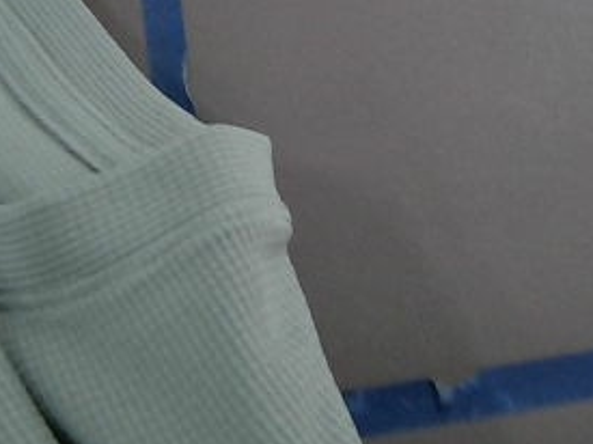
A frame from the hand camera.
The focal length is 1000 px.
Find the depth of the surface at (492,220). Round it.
From the viewpoint of this photo, the surface at (492,220) is 22 cm away.

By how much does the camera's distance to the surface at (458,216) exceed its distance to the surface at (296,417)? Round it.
The front-to-back separation from the surface at (296,417) back to the surface at (458,216) is 4 cm.

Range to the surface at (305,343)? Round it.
The distance between the lens and the surface at (305,343) is 19 cm.

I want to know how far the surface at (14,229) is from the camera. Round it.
In camera coordinates, the surface at (14,229) has a depth of 21 cm.

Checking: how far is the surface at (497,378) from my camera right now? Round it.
The image puts the surface at (497,378) at a depth of 21 cm.

